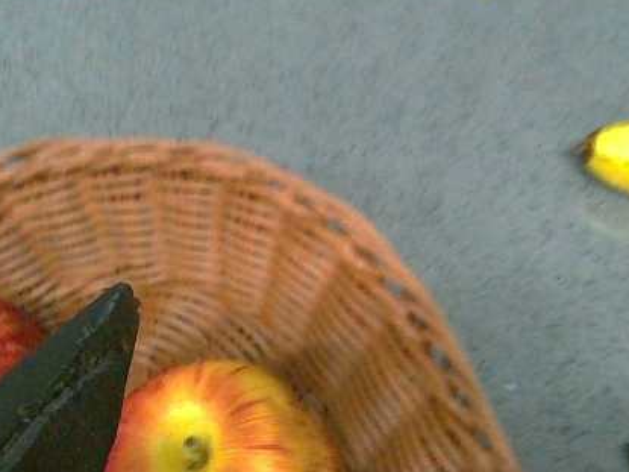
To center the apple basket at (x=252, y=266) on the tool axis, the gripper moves 38 mm left and 84 mm down.
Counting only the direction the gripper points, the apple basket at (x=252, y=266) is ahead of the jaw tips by 109 mm.
